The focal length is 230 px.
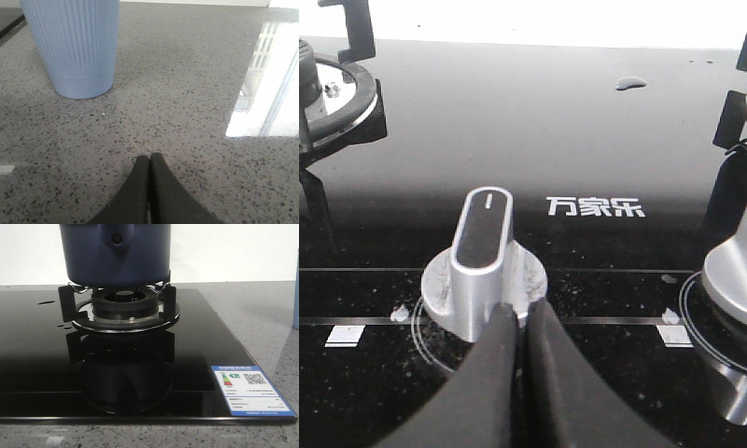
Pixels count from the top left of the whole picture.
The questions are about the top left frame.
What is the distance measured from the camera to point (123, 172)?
15.3 centimetres

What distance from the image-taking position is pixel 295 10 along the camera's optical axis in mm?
505

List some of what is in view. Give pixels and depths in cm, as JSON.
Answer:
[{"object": "grey speckled counter", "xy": [187, 94], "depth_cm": 22.7}, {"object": "pale-blue ribbed cup", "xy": [72, 43], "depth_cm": 17.3}]

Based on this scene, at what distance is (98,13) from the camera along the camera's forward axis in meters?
0.166

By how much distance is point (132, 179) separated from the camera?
0.293ft

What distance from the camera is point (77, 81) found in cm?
19.8

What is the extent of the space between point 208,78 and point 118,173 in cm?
15.3

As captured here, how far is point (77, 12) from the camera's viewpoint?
6.23 inches

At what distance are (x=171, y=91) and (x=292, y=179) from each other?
0.122m

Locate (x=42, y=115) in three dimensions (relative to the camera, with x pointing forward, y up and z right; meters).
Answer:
(0.193, -0.003, -0.087)

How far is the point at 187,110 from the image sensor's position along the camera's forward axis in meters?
0.207

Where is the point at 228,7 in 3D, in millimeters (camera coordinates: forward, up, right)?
(492, 220, 165)

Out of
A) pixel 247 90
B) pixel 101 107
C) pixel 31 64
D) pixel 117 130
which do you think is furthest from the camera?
pixel 31 64

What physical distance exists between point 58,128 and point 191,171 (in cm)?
10.5

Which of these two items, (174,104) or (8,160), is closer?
(8,160)

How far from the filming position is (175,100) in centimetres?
21.9

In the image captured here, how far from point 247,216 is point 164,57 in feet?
0.669

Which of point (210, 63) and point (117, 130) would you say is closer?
point (117, 130)
